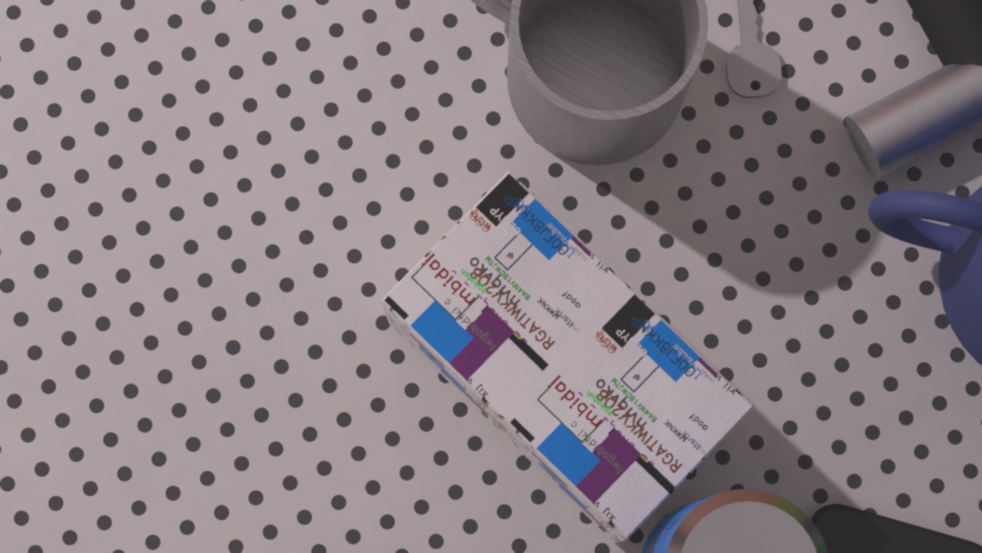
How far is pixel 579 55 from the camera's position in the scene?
0.896 metres

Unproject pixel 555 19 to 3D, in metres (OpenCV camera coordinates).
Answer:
(0.025, -0.099, 0.897)

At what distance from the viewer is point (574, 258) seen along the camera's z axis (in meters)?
0.812

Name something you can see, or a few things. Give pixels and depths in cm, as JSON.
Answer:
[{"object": "key", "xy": [752, 59], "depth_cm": 89.6}]

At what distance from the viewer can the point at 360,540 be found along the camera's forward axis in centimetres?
87.6

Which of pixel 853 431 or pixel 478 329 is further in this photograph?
pixel 853 431

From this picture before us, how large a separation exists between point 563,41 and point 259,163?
12.6cm

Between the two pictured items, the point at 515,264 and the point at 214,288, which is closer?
the point at 515,264

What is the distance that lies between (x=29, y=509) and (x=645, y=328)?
24.7 centimetres

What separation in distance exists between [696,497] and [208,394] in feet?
0.617

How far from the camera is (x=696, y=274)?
0.889m

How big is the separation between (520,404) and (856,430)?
0.490ft

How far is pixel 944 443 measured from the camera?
2.891 ft

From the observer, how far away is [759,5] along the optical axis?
0.902 m

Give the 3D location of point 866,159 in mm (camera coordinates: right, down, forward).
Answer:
(142, -44, 885)

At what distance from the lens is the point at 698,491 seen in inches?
34.59

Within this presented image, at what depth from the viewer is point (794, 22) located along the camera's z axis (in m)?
0.902
